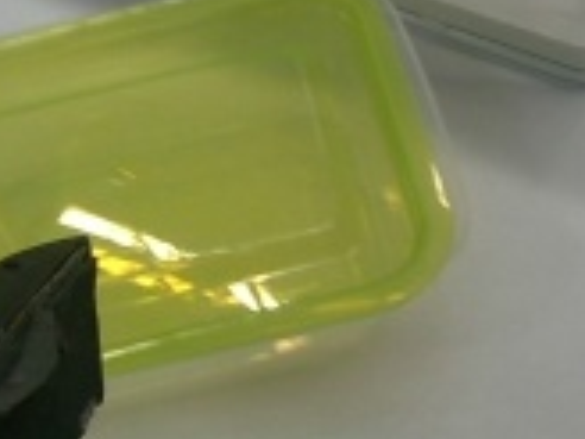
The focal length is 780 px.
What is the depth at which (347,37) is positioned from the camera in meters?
0.213

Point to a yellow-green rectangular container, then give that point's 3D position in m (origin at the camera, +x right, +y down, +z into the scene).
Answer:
(140, 187), at (-0.039, -0.008, 0.202)

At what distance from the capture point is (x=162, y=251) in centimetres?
19.1

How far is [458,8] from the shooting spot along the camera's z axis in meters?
0.261

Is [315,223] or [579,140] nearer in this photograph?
[315,223]

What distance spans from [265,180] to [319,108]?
0.025m

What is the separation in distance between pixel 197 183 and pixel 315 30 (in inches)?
2.21

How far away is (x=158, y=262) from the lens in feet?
0.621

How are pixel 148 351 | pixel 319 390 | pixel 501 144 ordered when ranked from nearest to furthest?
pixel 148 351 → pixel 319 390 → pixel 501 144

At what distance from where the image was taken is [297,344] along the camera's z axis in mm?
221

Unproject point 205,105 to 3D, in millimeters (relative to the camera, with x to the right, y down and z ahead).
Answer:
(-24, -31, 213)

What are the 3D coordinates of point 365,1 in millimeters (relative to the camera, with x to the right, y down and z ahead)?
(20, -60, 215)

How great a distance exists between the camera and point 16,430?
7.4 centimetres

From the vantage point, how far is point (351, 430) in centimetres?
20.7

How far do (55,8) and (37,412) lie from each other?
262mm

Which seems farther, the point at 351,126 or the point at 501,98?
the point at 501,98

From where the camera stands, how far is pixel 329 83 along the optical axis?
210mm

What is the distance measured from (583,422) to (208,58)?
0.141m
